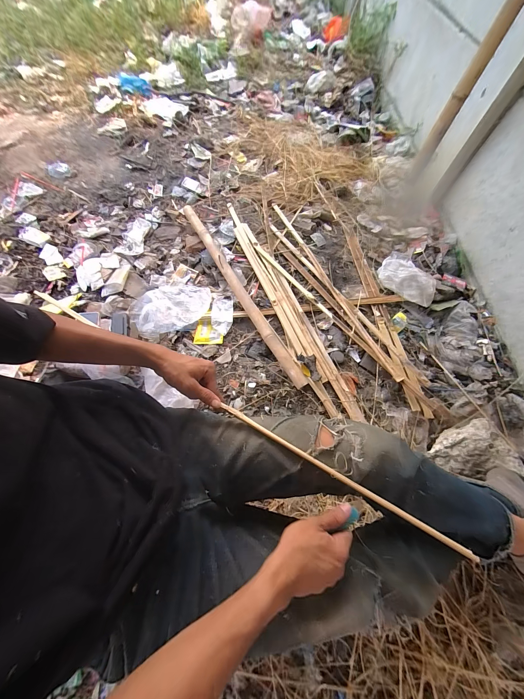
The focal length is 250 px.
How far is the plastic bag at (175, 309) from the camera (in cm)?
92.3
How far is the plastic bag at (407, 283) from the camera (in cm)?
102.4
